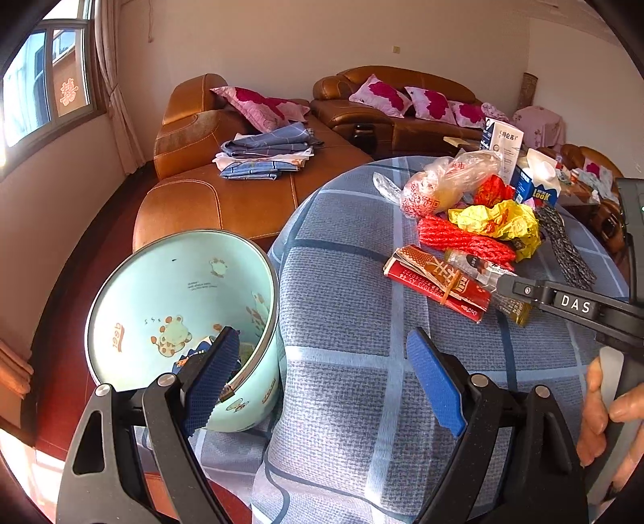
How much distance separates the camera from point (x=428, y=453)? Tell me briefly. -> Roughly 0.10 metres.
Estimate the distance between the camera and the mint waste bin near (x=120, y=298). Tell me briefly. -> Its depth is about 0.22 metres.
